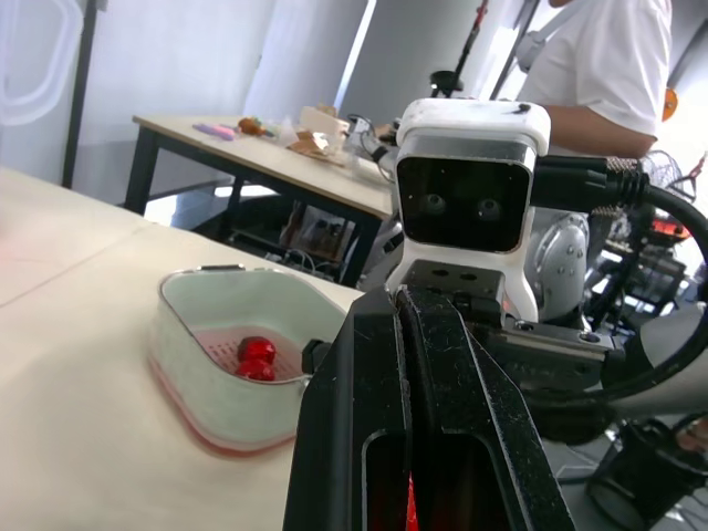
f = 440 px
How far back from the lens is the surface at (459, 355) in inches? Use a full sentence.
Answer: The surface at (459, 355) lies at roughly 2.6 in from the camera.
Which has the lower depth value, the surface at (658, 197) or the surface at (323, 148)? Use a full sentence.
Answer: For the surface at (658, 197) versus the surface at (323, 148), closer to the camera is the surface at (658, 197).
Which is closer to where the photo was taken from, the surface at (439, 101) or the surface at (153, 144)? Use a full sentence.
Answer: Between the surface at (153, 144) and the surface at (439, 101), the nearer to the camera turns out to be the surface at (439, 101).
